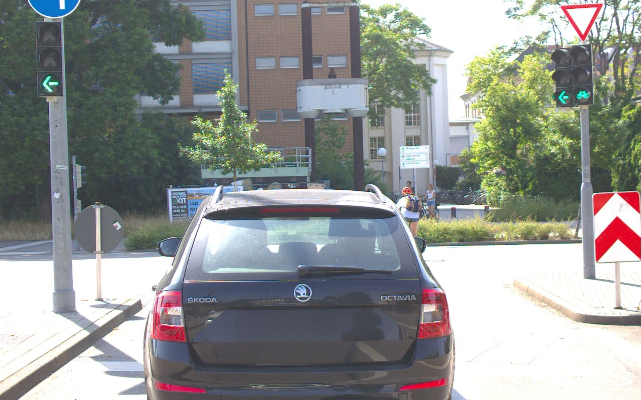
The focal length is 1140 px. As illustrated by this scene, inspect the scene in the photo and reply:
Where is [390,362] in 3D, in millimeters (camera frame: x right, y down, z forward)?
(347, 800, 5533)

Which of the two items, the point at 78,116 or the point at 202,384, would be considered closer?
the point at 202,384

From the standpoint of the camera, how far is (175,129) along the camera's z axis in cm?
6159

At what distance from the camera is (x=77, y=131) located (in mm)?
50603

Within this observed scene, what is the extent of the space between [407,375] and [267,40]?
2898 inches

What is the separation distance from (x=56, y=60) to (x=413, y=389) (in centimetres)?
4642

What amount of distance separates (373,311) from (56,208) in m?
51.8

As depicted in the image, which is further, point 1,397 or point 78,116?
point 78,116

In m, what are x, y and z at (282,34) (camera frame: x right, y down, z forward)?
(-2.45, -10.99, 78.10)

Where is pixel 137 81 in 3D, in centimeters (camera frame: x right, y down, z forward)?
(-837, -524, 5280)

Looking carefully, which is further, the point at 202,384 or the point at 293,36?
the point at 293,36

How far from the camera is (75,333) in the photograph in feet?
35.1

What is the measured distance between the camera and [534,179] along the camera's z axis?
71.8 m

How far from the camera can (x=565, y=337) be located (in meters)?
11.3

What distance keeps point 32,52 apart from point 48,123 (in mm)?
3181

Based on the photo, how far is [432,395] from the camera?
5542mm

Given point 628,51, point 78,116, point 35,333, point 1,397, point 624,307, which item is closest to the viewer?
point 1,397

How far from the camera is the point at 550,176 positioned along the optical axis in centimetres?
7035

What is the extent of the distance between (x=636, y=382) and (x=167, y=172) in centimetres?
5032

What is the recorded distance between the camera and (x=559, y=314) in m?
12.9

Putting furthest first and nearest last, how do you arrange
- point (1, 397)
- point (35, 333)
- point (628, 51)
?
point (628, 51) → point (35, 333) → point (1, 397)

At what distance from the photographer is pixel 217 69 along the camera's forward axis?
7827 centimetres

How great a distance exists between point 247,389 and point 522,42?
64661mm
